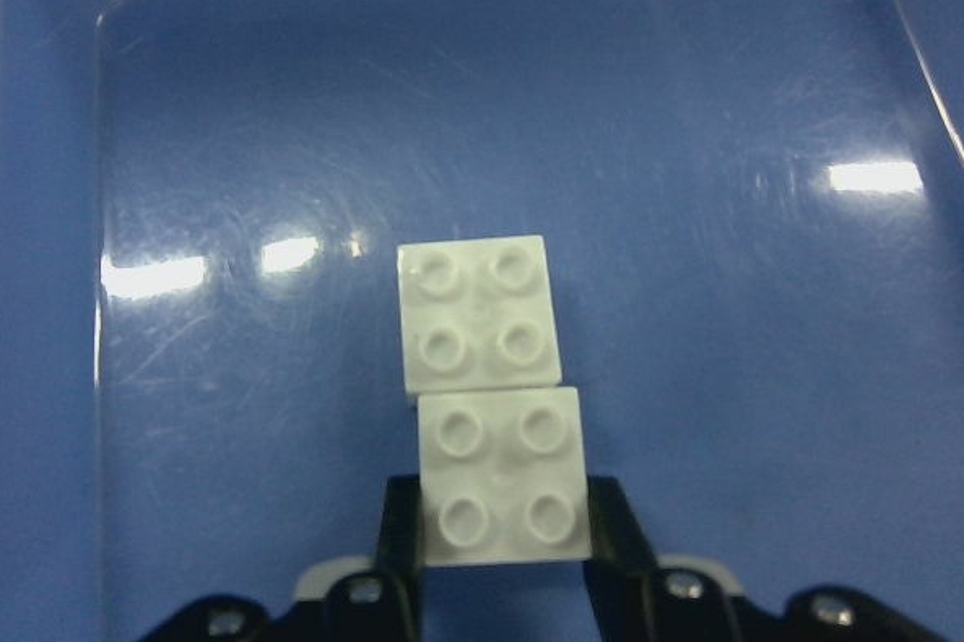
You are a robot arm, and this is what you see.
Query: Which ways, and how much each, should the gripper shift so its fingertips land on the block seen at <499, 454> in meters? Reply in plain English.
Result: To get to the block seen at <499, 454>: 0.002 meters left, 0.022 meters up and 0.015 meters back.
